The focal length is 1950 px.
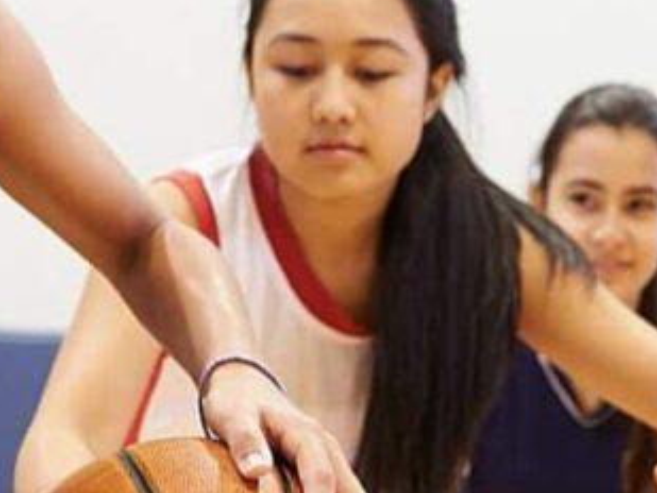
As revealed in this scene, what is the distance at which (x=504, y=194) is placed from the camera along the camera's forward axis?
8.67 feet

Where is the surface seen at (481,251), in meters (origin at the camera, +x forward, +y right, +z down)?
(2.52, 0.20, 0.01)

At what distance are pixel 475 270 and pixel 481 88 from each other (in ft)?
7.68

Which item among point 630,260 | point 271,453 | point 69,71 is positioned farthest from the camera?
point 69,71

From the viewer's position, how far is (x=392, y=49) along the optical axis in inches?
101

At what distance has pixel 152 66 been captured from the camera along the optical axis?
4503 millimetres

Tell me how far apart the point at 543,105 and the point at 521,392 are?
4.94 feet

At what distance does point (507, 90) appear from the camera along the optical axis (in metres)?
4.86

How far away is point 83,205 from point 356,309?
2.72ft

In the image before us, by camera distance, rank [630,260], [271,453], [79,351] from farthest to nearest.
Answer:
[630,260] > [79,351] > [271,453]

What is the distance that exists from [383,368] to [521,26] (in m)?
2.50

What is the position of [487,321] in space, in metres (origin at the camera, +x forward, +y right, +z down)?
(2.49, 0.20, 0.10)

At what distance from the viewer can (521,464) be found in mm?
3486

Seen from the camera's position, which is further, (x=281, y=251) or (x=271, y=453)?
(x=281, y=251)

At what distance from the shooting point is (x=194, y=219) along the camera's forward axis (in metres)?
2.63

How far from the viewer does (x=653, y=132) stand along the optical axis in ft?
12.0

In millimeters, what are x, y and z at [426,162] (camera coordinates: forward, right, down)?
(2624, 132, -113)

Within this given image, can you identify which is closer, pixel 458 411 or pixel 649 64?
pixel 458 411

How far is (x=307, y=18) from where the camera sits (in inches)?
103

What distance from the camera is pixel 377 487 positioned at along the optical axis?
2.55 meters

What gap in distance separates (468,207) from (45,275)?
192cm

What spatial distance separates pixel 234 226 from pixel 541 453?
103 centimetres

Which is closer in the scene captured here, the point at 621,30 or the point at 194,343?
the point at 194,343
